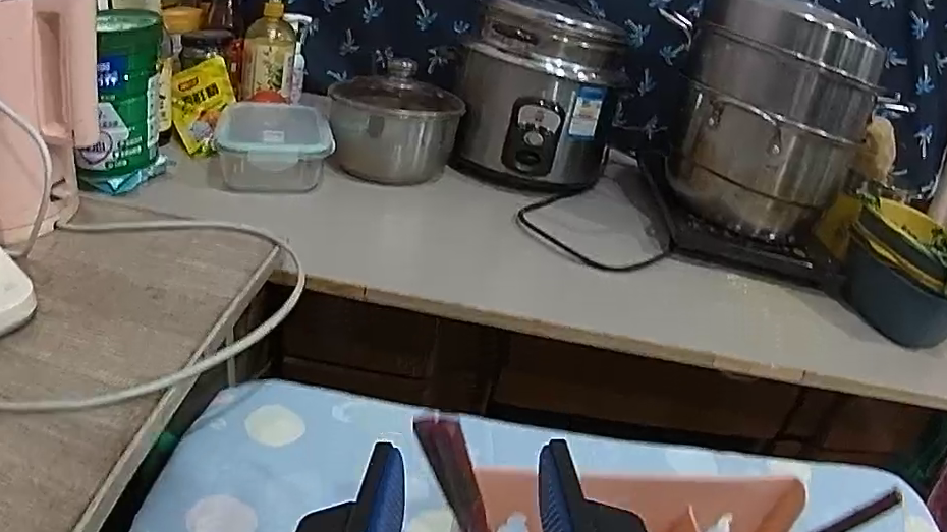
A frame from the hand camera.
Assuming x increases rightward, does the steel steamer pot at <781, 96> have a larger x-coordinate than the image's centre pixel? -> yes
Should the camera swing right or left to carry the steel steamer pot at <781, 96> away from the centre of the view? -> left
